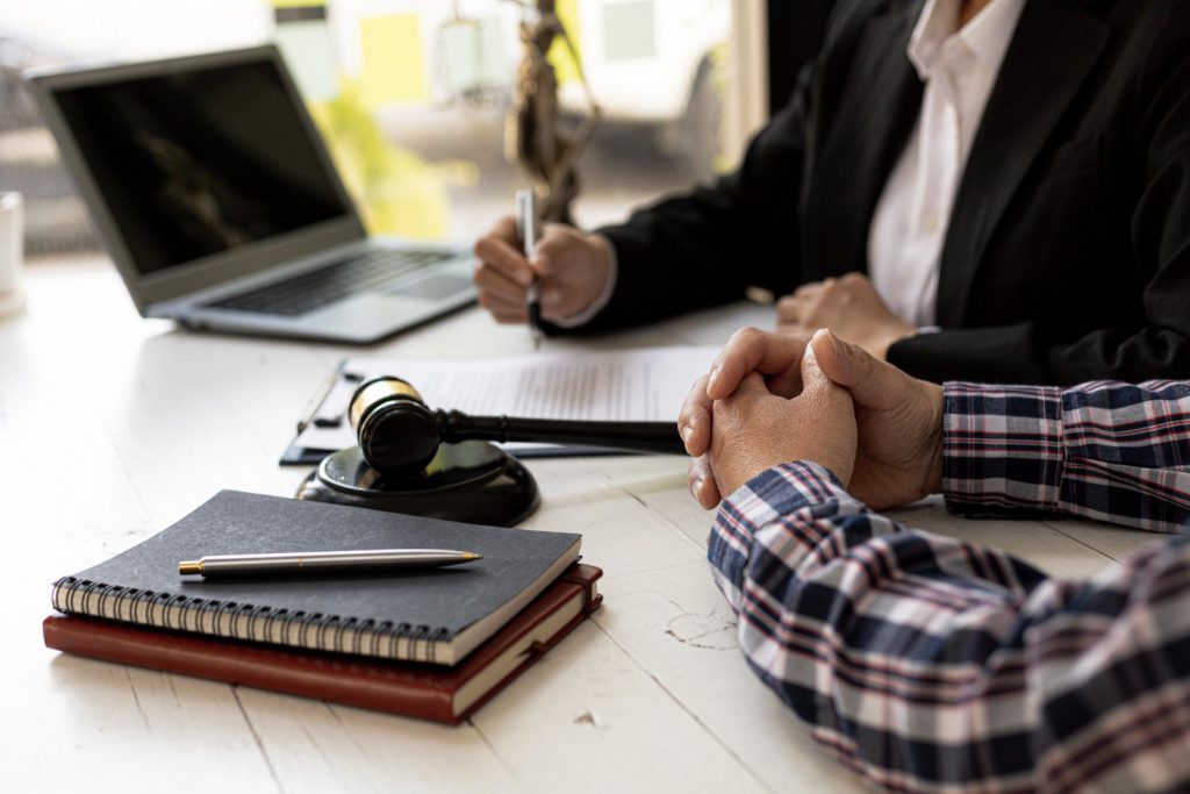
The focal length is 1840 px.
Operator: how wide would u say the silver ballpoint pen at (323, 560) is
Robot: 9 mm
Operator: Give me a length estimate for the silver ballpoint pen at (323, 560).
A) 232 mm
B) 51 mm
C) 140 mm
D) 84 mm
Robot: C) 140 mm
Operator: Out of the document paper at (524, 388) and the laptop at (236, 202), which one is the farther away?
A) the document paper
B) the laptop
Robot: B) the laptop
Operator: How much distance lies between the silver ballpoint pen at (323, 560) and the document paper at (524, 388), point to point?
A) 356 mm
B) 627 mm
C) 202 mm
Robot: A) 356 mm
